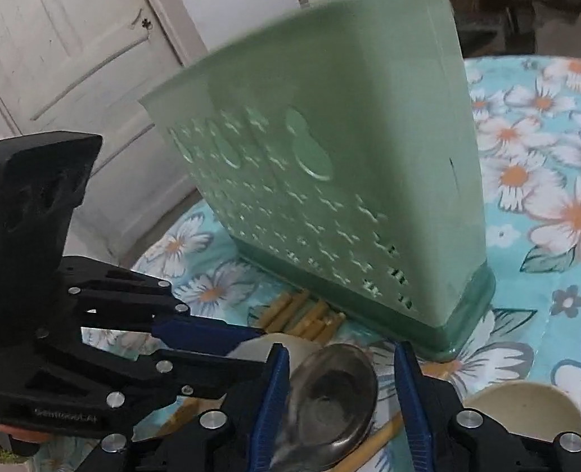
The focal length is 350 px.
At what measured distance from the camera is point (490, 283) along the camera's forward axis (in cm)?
14.6

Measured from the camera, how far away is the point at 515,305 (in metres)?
0.132

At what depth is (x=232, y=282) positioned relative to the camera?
0.792ft

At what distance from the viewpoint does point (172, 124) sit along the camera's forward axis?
18.3 cm

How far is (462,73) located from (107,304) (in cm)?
18.0

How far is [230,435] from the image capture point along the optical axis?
7.3 cm

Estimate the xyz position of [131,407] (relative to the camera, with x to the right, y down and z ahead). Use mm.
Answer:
(-57, 56, 100)

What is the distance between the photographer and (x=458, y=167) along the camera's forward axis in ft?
0.331

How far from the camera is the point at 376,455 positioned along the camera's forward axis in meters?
0.115

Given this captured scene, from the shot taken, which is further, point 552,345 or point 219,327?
point 219,327

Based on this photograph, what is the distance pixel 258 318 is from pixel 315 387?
7.3 cm

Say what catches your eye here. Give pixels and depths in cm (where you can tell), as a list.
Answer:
- white door (55, 13)
- metal spoon (331, 407): 12.7 cm

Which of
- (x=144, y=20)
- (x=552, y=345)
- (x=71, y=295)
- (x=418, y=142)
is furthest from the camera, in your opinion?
(x=144, y=20)

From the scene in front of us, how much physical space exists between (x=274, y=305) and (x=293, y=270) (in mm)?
23

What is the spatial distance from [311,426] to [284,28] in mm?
138

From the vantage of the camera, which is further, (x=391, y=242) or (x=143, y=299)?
(x=143, y=299)

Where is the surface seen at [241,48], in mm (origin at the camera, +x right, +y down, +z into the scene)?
(-17, -58, 95)

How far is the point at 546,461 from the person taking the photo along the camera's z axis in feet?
0.168
